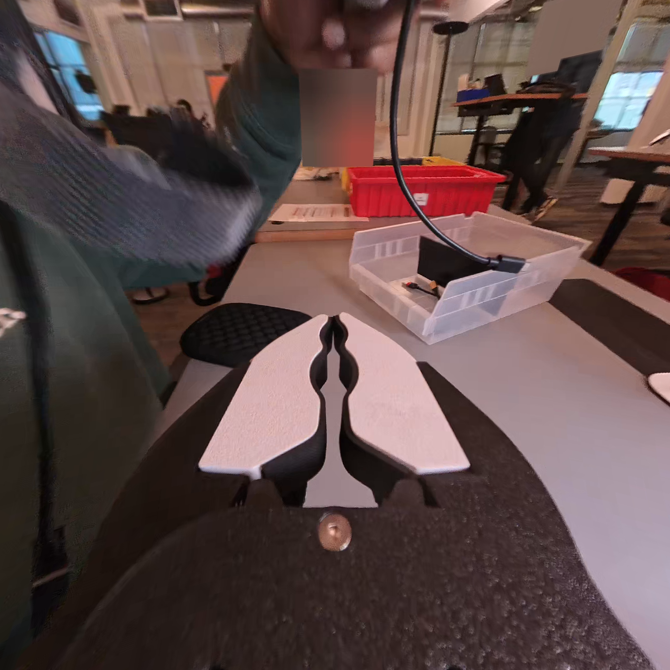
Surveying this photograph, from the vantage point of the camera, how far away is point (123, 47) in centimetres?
463.0

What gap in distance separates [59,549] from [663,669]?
0.357m

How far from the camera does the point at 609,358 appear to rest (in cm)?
36.1

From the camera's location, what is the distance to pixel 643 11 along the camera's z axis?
369.9cm

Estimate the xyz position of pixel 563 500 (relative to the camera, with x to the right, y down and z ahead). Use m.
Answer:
(0.184, 0.133, 0.226)

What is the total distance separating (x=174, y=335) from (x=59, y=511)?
1.692m

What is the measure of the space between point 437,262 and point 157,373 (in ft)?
1.505

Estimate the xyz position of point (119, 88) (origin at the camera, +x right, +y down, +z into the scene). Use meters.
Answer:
(-3.695, -4.227, 4.820)

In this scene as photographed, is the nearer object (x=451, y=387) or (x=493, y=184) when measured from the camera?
(x=451, y=387)

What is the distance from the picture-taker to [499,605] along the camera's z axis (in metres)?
0.041

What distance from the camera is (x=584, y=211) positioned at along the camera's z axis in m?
3.804

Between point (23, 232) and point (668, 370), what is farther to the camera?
point (668, 370)

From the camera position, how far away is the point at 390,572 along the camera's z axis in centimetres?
4.5

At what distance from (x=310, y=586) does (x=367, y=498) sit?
0.212m

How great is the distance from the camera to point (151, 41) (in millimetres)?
4641

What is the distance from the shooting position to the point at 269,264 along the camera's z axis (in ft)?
2.026

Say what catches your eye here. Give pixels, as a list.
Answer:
- clear bin (395,250)

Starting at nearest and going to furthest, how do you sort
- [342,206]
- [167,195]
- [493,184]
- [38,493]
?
[167,195]
[38,493]
[493,184]
[342,206]
